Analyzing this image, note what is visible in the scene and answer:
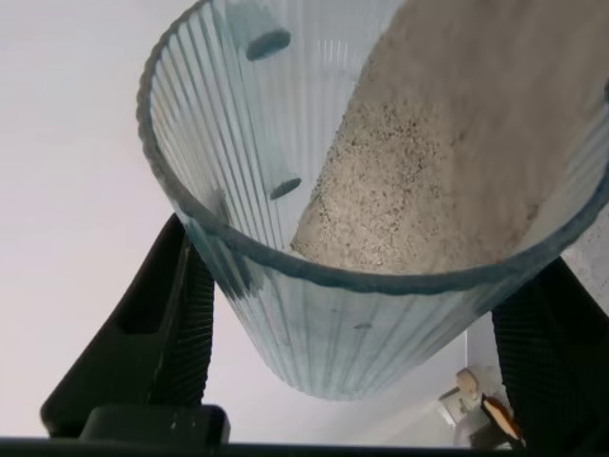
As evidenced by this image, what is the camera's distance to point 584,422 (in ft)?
0.224

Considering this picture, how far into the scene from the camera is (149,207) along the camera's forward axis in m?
0.366

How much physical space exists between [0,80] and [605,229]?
431 mm

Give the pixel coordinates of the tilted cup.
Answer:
(377, 202)

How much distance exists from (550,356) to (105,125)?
0.323 metres

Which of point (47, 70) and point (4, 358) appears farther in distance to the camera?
point (4, 358)

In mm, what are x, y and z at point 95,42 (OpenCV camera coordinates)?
(-140, -125, 276)

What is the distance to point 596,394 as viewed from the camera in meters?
0.068

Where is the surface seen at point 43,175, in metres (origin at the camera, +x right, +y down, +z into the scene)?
(-0.201, -0.041, 0.317)

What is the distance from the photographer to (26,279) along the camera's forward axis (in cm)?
36.1

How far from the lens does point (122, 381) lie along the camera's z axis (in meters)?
0.070

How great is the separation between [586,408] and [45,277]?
409 millimetres

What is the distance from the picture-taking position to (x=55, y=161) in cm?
31.3

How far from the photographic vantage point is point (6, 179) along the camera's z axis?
309mm

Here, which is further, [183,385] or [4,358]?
[4,358]

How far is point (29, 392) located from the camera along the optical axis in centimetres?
43.8

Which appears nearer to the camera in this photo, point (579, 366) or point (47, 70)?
point (579, 366)

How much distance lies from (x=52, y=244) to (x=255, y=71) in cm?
31.7
